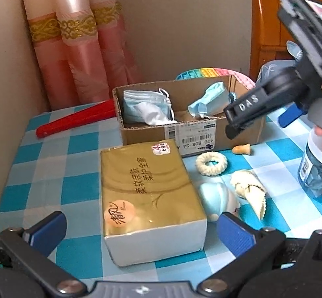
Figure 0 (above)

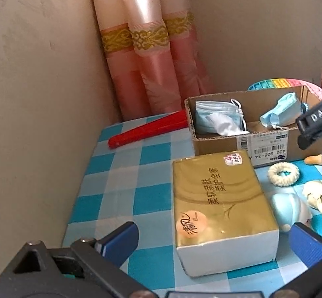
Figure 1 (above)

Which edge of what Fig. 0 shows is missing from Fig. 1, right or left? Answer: right
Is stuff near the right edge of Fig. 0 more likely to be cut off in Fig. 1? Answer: yes
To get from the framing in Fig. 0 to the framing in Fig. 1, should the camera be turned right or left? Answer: left
